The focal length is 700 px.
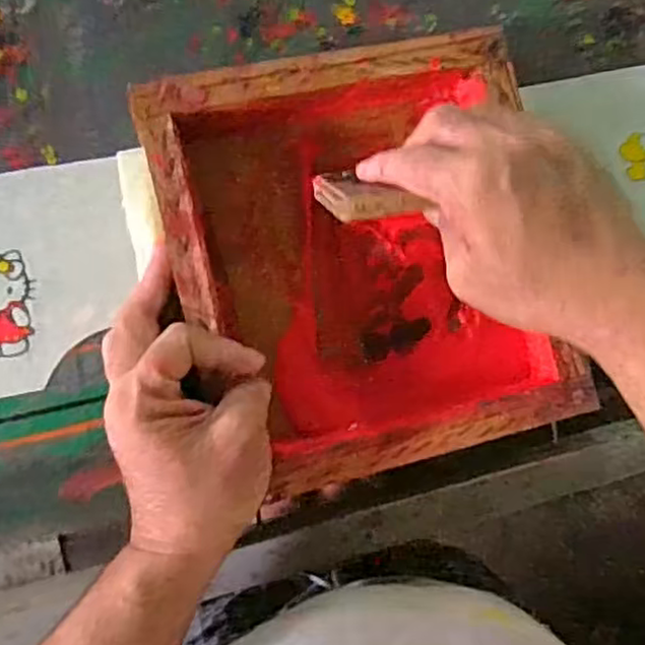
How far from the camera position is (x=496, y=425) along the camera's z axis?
419 millimetres

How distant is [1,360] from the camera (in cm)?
43.0

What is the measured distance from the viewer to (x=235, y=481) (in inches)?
14.19

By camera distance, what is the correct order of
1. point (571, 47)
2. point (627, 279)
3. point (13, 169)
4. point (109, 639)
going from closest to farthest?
point (627, 279), point (109, 639), point (13, 169), point (571, 47)

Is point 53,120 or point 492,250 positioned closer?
point 492,250

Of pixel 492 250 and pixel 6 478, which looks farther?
pixel 6 478

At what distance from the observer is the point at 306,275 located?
0.452 m

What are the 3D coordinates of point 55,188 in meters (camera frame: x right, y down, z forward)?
(-0.163, -0.083, 0.434)

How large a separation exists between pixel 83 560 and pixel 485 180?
0.336m

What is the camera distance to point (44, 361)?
43.4cm

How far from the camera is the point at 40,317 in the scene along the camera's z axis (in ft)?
1.426

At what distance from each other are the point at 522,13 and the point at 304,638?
0.423 metres

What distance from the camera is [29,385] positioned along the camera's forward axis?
434 mm

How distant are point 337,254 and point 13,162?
207 mm

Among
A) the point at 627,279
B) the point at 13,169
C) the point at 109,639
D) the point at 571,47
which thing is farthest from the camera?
the point at 571,47

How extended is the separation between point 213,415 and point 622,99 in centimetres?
36.0

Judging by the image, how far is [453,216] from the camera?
322 mm

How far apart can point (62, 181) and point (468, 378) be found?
0.284 meters

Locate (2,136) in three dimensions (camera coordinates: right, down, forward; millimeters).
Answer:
(-196, -115, 434)

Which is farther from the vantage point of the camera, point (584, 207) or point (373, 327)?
point (373, 327)

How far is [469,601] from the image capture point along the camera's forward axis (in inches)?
16.12

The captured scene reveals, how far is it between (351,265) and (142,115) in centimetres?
15.8

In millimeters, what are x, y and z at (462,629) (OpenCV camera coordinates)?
(73, 159, 369)
